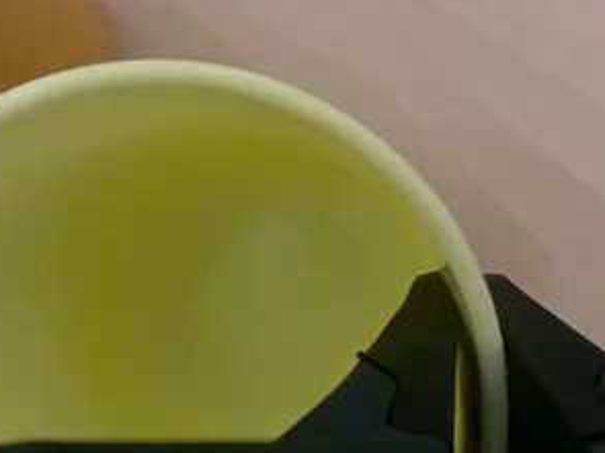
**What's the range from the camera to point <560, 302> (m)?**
0.160 meters

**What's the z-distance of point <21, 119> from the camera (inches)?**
3.9 inches

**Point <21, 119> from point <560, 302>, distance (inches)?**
5.0 inches

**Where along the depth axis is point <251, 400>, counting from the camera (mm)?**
153 millimeters

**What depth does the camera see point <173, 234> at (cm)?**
14.2 centimeters

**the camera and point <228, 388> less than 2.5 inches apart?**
No

